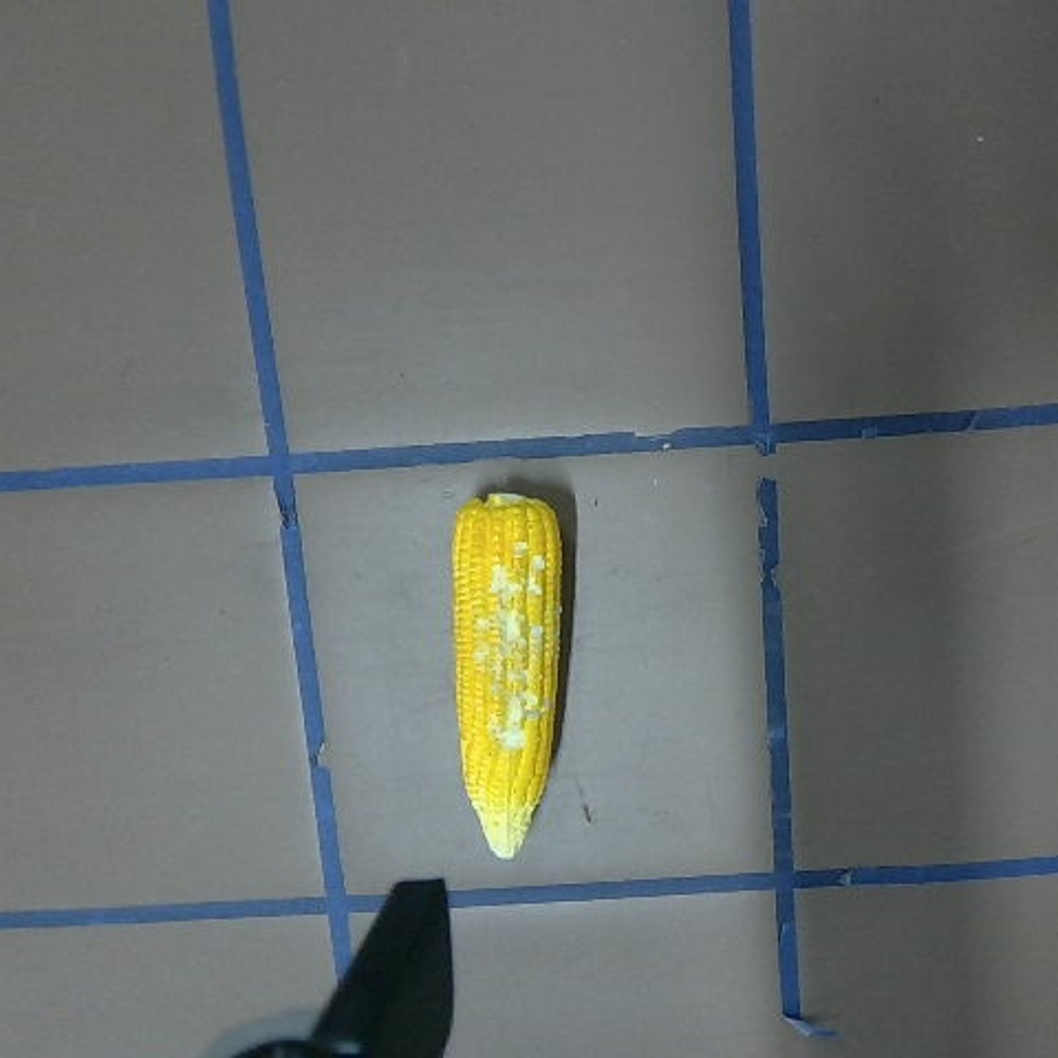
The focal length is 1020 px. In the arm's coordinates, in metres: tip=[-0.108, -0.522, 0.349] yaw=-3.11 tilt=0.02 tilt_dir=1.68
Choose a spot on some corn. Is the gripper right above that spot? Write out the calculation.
Corn: at (508, 534)
Spot straight below the gripper: (702, 554)
Error right in the picture ≈ -0.089 m
Error up in the picture ≈ 0.018 m
Picture right, in the arm's axes = (cos(yaw), sin(yaw)) = (cos(-3.11), sin(-3.11)) = (-1.000, -0.032)
Picture up, in the arm's axes = (-sin(yaw), cos(yaw)) = (0.032, -1.000)
Move = error right × picture right + error up × picture up = -0.089 × (-1.000, -0.032) + 0.018 × (0.032, -1.000) = (0.090, -0.015) m
Target = tip + move = (-0.108, -0.522) + (0.090, -0.015) = (-0.018, -0.537) m
Distance to move = √(0.090² + (-0.015)²) = 0.091 m
Lined up (within 0.02 m)? 0.091 ≥ 0.02, so no
